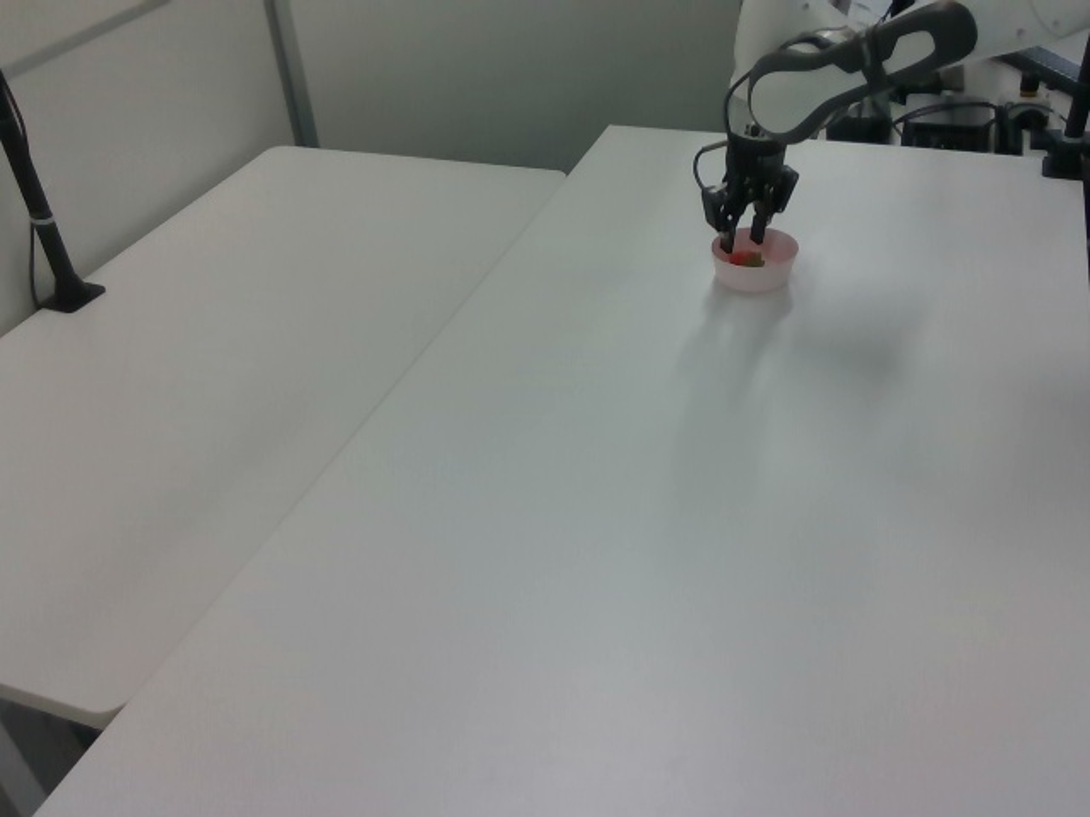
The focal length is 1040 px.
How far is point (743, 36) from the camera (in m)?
1.209
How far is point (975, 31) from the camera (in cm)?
98.6
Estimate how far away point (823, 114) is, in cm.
110.5
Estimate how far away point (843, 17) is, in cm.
116.8
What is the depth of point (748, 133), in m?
1.271
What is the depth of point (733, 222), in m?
1.373
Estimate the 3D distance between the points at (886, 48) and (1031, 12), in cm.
13.1
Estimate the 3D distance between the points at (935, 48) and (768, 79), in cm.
17.7
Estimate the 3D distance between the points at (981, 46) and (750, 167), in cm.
35.1
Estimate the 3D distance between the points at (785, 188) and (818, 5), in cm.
27.0
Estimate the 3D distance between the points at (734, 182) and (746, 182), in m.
0.019
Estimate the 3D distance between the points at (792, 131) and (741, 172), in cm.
18.5
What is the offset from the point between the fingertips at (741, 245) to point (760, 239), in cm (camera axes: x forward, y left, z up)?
-0.5, -2.5, 0.8
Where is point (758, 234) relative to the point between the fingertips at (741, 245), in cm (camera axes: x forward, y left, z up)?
-0.5, -2.2, 1.5
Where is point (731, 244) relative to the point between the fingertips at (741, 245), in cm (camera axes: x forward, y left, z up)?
-2.7, 1.9, -0.2
